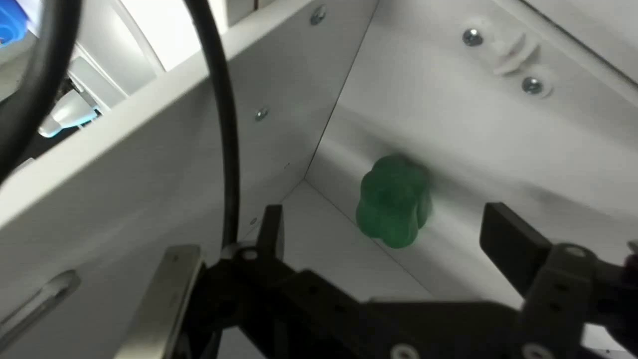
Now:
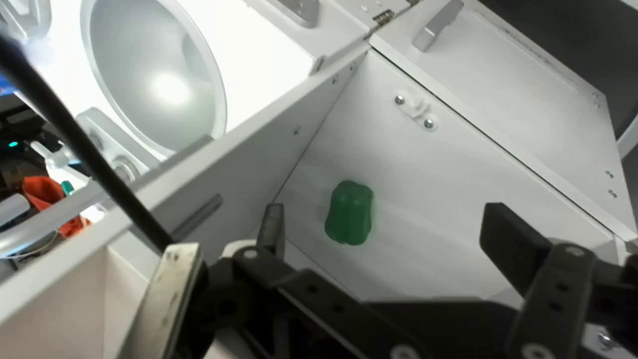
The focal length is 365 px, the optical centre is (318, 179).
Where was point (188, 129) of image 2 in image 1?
hidden
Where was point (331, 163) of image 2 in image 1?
[370, 130]
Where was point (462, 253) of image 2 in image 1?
hidden
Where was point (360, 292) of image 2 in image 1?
[422, 284]
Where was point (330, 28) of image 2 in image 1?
out of view
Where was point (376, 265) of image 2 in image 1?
[440, 265]
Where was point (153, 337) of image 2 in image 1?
on the gripper
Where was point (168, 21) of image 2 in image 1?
out of view
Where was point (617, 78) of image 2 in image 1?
out of view
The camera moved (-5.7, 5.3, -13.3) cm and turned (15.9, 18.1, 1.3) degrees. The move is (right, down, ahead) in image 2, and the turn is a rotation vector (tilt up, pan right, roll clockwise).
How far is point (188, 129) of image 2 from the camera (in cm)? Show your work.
In image 1: hidden, so can't triangulate
Depth ≈ 33.1 cm
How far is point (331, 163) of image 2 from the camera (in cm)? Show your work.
In image 1: (370, 130)
Lens distortion: small
With the camera's turn undone = (370, 130) rotated by (-15.9, -18.1, -1.3) degrees = (253, 233)
Disparity in x = 253 - 331 = -78 px
Pixels from centre = 253 - 318 = -65 px
Depth = (focal length × move right - pixels from centre × move ahead) / disparity = (365 × (-5.7) - (-65) × (-13.3)) / (-78) = (-2080.5 - 864.5) / (-78) = -2945 / (-78) = 37.8 cm
